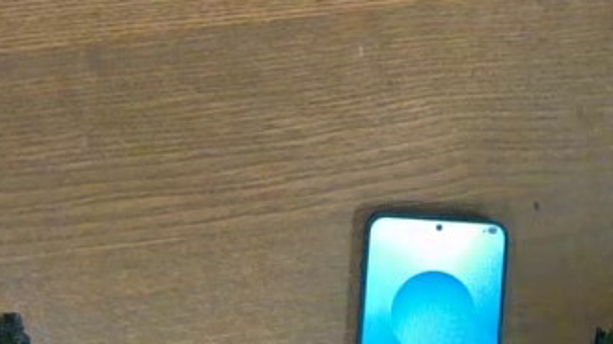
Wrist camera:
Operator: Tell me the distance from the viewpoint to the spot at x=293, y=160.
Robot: approximately 0.320 m
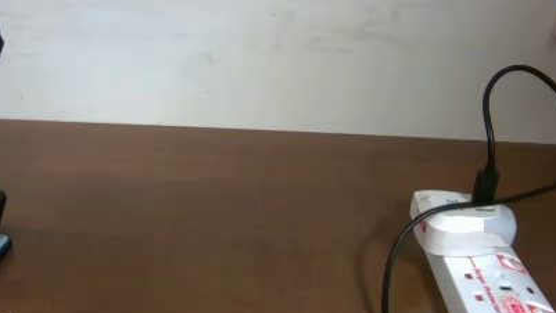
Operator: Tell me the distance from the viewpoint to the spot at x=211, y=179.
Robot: approximately 0.499 m
